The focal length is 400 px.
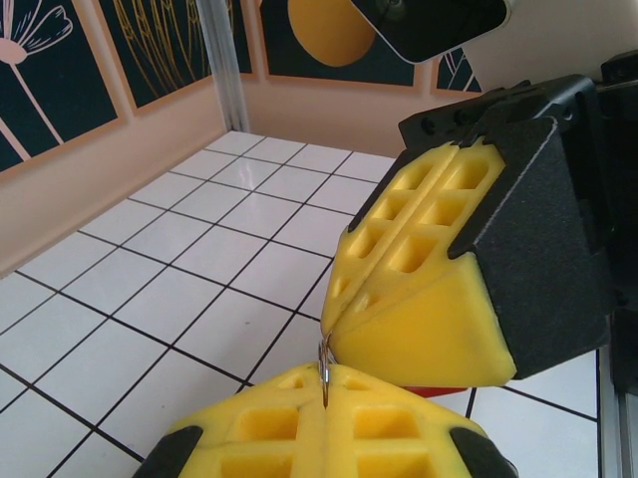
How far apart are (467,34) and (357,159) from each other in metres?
0.63

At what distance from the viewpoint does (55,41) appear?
22.21 inches

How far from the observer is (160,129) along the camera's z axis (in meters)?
0.77

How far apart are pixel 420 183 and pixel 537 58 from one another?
52 millimetres

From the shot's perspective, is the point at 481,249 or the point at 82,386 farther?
the point at 82,386

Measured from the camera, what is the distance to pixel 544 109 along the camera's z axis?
0.09 metres

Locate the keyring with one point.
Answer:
(324, 363)

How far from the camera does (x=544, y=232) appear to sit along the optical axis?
0.09 metres

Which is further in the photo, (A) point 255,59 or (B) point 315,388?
(A) point 255,59

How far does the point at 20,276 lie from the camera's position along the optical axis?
53.8 cm

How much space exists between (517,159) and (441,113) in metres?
0.06

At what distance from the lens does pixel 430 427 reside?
64mm

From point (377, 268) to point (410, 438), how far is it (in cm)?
4.4

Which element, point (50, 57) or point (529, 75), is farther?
point (50, 57)

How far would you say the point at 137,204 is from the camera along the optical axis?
0.66 meters

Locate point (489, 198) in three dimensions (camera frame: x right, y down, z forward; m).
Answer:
(0.037, -0.009, 0.084)

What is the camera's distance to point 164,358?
415mm

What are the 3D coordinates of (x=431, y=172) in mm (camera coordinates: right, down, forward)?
(31, -19, 107)
